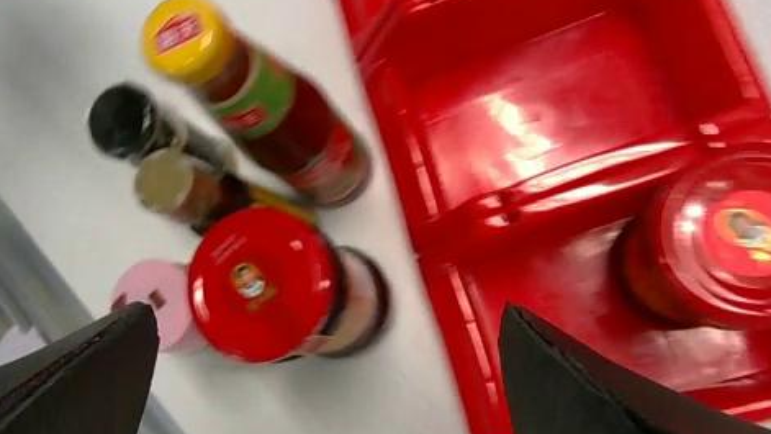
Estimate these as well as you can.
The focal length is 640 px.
Prompt: Fingertips: closer than 0.09 meters to the red-lidded jar at [748, 243]?
Response: Nope

Prompt: Do you know how far the fingertips are from the yellow cap at [187, 38] in m? Roughly is fine. Number only.
Response: 0.14

Prompt: How much does the wrist need to advance for the fingertips to be even with the red three-compartment tray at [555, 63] in m? Roughly is fine. Number only.
Response: 0.25

Prompt: By how much, and which way, is the red three-compartment tray off to the side of the gripper in m? Roughly is fine. Number only. Positive means right.
Response: 0.13

